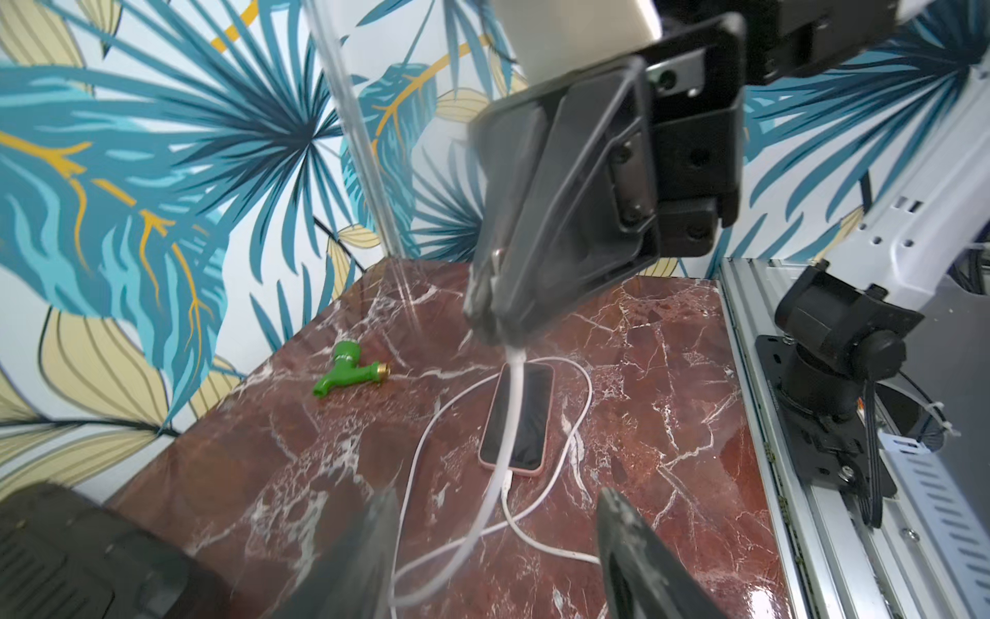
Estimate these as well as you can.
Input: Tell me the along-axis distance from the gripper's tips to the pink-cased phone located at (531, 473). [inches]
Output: 7.7 inches from the fingertips.
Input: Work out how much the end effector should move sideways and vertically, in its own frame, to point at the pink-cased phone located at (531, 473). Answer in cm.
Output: It's 4.0 centimeters to the right and 23.0 centimeters down in the gripper's frame.
